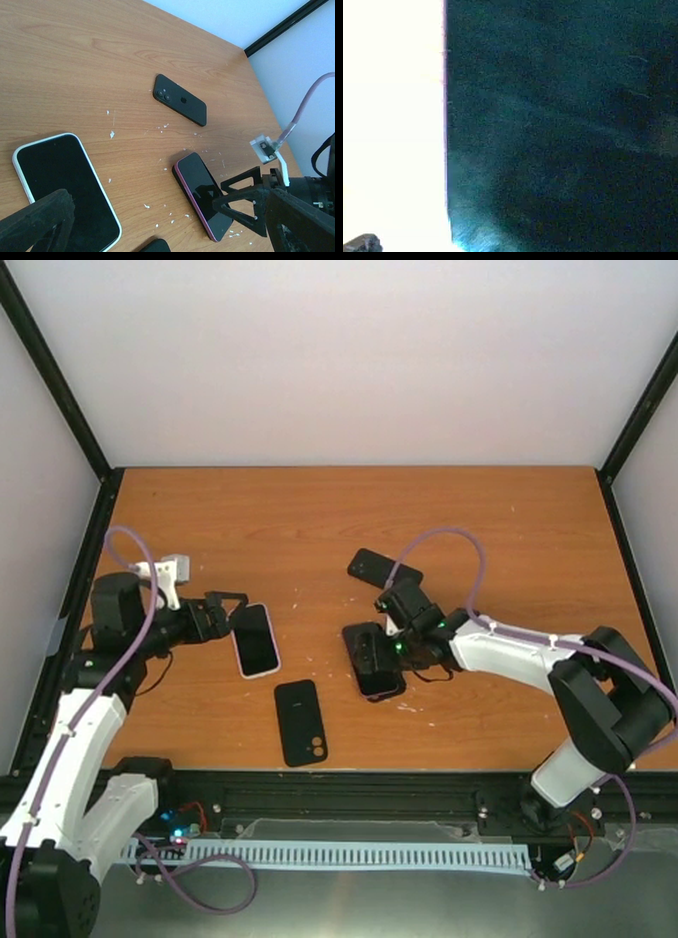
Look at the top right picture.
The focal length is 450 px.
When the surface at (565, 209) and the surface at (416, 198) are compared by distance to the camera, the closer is the surface at (565, 209).
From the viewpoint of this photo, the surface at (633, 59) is 96 mm away.
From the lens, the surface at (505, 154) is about 113 mm away.
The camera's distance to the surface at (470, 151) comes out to 117 mm.
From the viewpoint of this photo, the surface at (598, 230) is 104 mm away.
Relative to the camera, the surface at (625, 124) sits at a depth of 98 mm.
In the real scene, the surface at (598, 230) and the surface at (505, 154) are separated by 29 mm, point to point.
